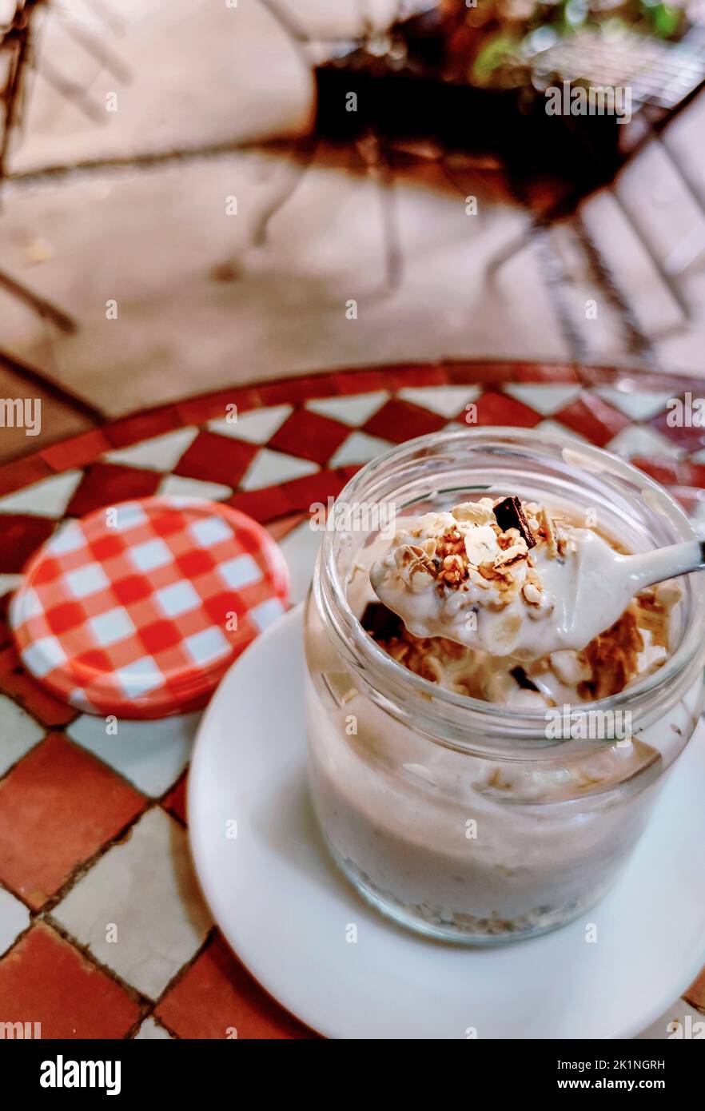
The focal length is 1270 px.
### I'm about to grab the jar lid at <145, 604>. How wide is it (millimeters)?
82 mm.

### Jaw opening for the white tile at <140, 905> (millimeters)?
43 mm.

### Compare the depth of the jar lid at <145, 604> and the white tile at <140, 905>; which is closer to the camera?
The white tile.

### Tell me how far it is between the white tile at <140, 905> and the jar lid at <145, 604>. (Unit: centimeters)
9.5 cm.

